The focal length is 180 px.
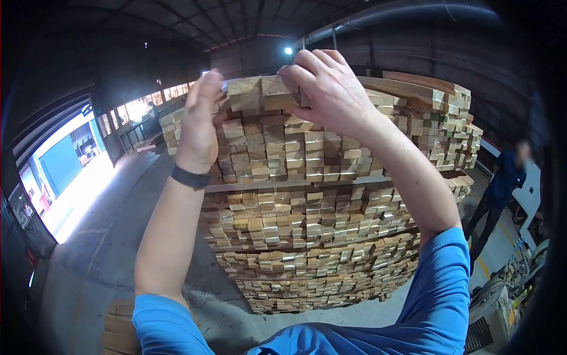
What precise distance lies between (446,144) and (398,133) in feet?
1.748

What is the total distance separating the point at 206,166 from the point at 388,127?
255 mm

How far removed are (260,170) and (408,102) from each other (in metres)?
0.480

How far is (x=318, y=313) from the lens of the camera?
4.254 ft

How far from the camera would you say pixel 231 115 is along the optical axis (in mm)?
416

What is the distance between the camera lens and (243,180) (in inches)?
21.41

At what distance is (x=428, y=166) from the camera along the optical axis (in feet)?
0.660

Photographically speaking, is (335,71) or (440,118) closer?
(335,71)

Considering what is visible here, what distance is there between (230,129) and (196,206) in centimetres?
25.6

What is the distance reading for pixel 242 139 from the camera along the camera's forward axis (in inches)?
18.33

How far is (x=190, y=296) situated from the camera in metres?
1.500

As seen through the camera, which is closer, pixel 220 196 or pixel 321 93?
pixel 321 93

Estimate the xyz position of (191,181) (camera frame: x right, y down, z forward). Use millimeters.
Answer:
(-114, -7, 221)

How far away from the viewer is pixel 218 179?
0.552 metres

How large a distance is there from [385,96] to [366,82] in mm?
290

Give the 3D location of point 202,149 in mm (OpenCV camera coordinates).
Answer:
(-94, -47, 211)

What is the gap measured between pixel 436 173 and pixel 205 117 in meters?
0.341

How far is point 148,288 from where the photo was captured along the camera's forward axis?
0.649 ft

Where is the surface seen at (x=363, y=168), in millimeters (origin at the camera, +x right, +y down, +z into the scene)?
(256, -56, 502)

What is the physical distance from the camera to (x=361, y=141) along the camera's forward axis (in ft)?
0.742

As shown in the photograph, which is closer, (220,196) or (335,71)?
(335,71)
